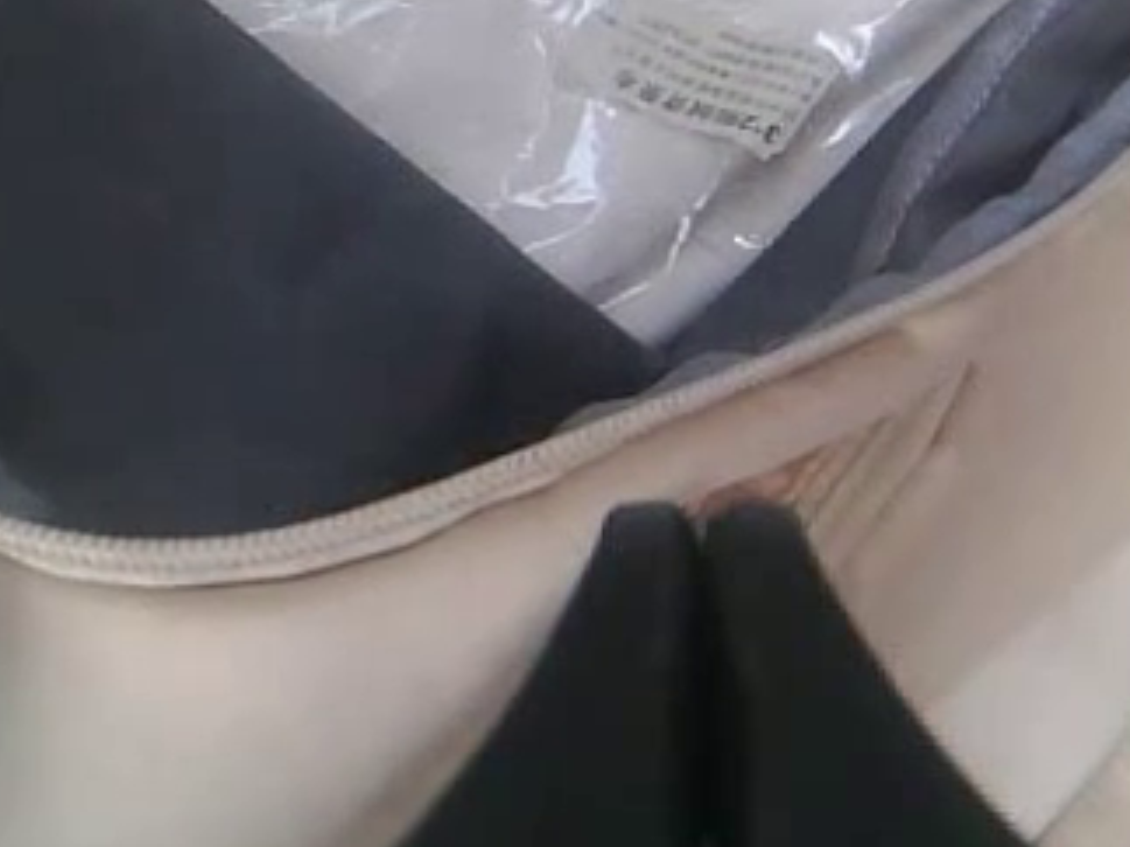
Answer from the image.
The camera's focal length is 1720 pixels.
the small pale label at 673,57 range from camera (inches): 13.0
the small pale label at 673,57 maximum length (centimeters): 4.6
